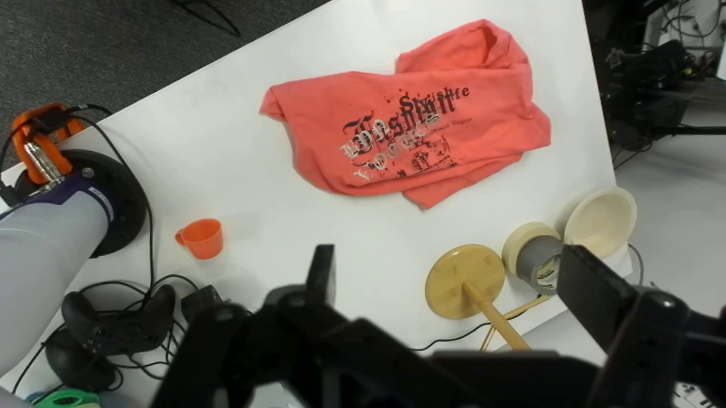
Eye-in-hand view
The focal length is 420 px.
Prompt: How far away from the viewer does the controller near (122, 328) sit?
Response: 639 mm

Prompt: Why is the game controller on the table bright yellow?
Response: It isn't yellow; it's black.

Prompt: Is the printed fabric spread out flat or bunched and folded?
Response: It is loosely folded, with some wrinkles.

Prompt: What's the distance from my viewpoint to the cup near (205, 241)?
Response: 603 mm

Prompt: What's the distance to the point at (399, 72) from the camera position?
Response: 636 mm

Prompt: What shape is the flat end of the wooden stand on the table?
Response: It is round, like a disc.

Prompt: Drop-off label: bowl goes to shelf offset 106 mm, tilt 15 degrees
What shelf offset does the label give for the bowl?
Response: 106 mm

